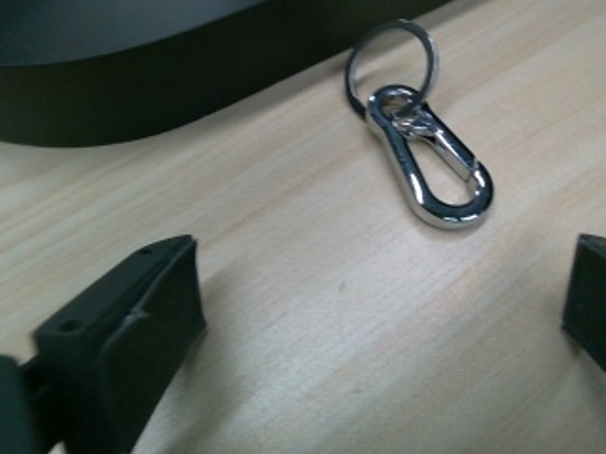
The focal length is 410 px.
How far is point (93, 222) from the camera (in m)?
0.111
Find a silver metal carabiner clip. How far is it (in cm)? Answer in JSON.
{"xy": [400, 127], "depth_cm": 12.1}
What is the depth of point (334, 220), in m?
0.112
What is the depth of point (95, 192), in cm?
11.5
